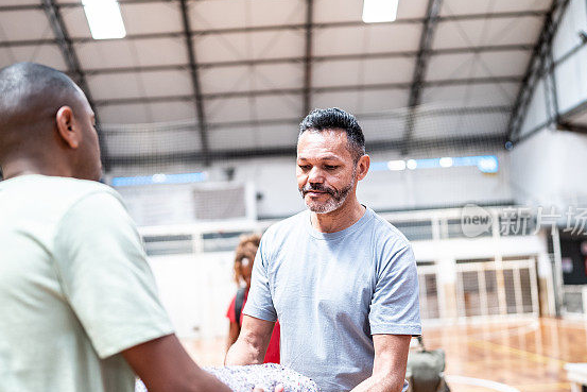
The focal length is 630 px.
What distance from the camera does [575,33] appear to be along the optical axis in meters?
18.2

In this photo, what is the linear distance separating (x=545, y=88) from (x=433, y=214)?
5.35 metres

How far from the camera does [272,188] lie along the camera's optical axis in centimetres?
2236

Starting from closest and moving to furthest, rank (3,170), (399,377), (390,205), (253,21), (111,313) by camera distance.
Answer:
1. (111,313)
2. (3,170)
3. (399,377)
4. (253,21)
5. (390,205)

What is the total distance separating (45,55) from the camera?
18.0m

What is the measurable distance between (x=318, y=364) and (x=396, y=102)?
20018 mm

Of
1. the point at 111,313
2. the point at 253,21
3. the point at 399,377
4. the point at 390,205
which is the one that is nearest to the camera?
the point at 111,313

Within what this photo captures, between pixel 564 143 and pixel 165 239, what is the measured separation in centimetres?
1315

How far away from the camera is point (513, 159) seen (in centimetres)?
2270

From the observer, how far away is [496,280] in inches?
785

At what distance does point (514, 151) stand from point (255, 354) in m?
22.4

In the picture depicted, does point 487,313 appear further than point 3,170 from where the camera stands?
Yes

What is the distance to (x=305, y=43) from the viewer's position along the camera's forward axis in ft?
62.1

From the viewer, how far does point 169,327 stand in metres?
0.93

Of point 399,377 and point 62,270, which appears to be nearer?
point 62,270

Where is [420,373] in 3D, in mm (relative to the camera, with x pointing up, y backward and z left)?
(-1139, -4006, -817)

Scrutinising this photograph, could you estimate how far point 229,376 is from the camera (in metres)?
1.19

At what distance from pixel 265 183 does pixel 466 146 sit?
7.23 meters

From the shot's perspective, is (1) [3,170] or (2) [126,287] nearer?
(2) [126,287]

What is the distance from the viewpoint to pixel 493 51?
1995cm

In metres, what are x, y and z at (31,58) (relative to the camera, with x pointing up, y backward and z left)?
(4.06, -18.49, 7.79)

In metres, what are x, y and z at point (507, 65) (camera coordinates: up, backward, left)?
(4.19, -20.56, -6.89)

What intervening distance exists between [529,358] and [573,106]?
1090 cm
